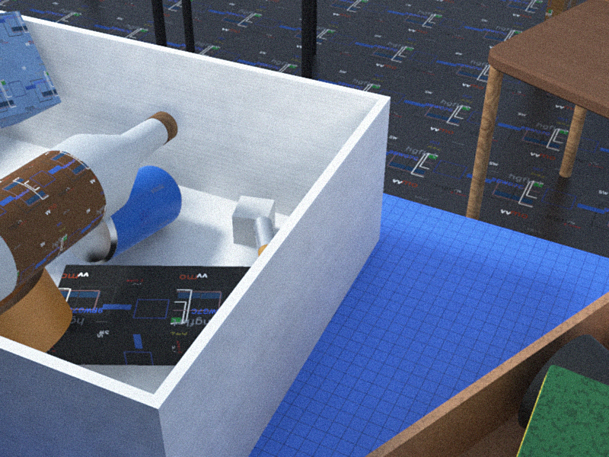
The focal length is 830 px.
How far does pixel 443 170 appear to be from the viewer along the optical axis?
2079 millimetres

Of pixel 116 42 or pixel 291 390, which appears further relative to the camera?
pixel 116 42

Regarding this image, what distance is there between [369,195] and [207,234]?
0.188 m

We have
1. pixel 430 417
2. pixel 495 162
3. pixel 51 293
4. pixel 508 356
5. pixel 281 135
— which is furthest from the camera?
pixel 495 162

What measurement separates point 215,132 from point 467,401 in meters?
0.408

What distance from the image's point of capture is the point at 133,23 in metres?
2.743

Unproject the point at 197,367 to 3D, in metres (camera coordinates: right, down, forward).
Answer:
(-0.067, 0.087, 0.518)

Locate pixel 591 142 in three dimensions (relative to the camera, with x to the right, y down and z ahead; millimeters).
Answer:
(759, -226, 2182)

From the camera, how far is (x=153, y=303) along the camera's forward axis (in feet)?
2.399

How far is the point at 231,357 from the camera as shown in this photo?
566mm

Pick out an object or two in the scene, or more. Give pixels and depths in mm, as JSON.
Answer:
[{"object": "bottle", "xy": [69, 195], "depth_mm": 656}, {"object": "block", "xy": [248, 216], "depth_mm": 837}, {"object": "box", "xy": [139, 311], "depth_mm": 723}, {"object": "can", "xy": [134, 218], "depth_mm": 786}]

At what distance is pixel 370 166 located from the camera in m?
0.765

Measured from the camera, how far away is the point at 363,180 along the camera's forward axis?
2.481 feet

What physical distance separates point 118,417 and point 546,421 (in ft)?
0.930

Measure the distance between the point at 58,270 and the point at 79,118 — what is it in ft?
0.680

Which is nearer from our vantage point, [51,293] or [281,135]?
[51,293]

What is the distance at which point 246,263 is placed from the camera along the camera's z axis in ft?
2.740

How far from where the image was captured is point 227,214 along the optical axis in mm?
899
